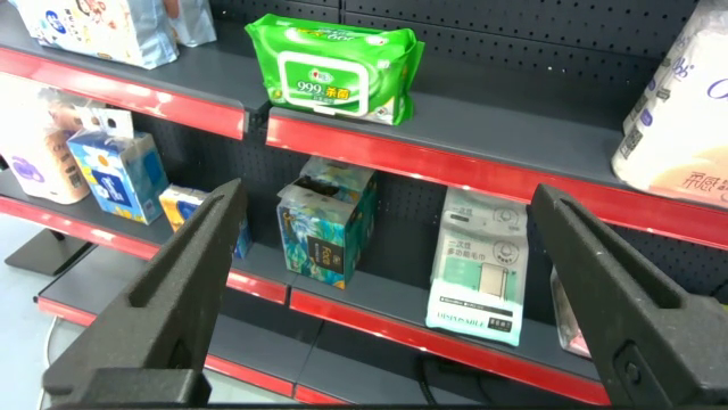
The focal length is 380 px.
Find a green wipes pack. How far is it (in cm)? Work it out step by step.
Location: (333, 66)
Endpoints: (258, 62), (413, 78)
Apparent size = √((413 - 258)² + (78 - 62)²) = 156 px
Physical size ≈ 18.9 cm
Distance = focal length × physical size / apparent size = 380 × 18.9 / 156 = 46.0 cm
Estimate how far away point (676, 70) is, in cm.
36.2
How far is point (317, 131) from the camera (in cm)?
47.0
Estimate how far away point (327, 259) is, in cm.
68.6
